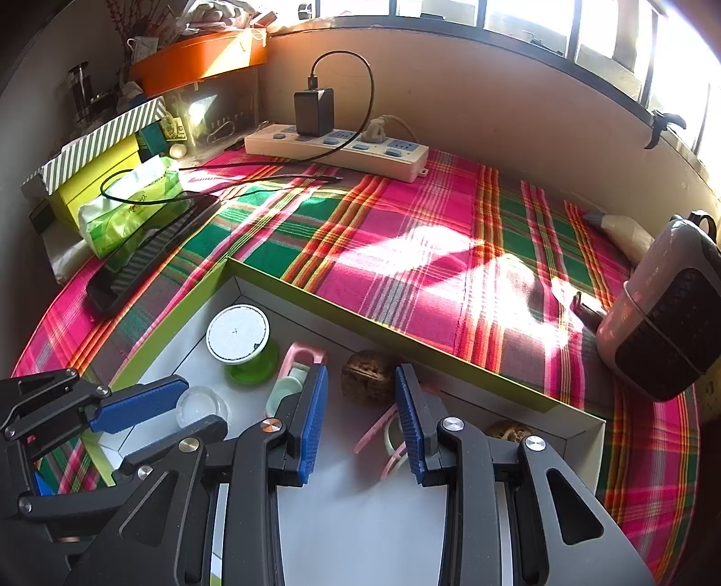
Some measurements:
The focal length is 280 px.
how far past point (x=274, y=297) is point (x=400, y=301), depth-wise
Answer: 2.4 cm.
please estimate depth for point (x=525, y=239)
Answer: 23.9 cm.
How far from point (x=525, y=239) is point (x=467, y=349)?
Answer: 15.8 cm.
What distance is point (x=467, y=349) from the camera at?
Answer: 16.0 cm.
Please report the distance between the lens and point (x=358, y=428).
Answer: 13.0 cm.
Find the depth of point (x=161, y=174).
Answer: 22.9 cm.
